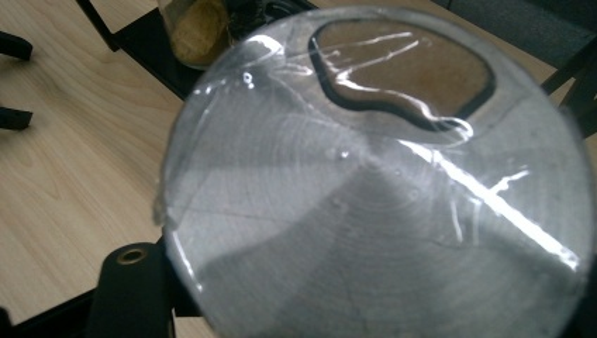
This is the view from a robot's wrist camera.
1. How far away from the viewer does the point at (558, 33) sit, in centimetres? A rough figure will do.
Maybe 144 cm.
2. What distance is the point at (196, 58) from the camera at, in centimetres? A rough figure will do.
I'd estimate 33 cm.
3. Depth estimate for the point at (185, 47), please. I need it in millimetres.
Its depth is about 320 mm.
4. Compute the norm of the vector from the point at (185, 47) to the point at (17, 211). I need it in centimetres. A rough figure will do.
Close to 22 cm.
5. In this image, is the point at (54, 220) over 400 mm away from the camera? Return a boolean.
False
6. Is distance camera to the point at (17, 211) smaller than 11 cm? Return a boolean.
False
